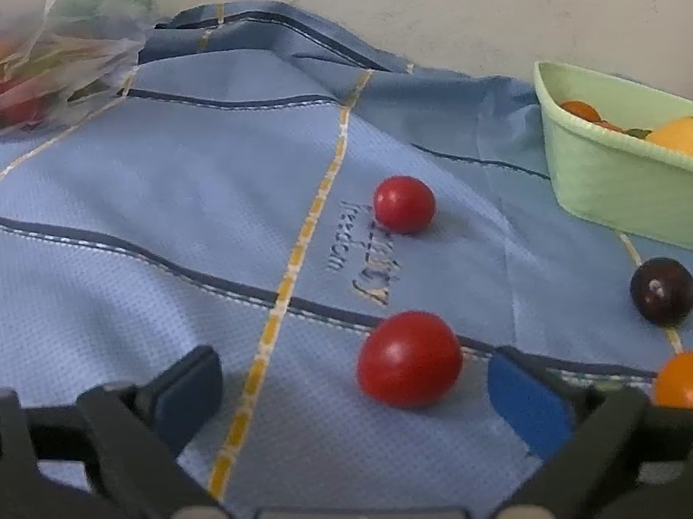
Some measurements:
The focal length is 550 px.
Input: What does the red tomato measure across? Answer in cm.
Output: 3.0
Input: Distance from the blue cloth at (x=53, y=238) to the red tomato at (x=410, y=358)? Answer in cm.
Output: 15.0
Input: What's the camera's distance to the red tomato? Answer in cm.
Output: 14.9
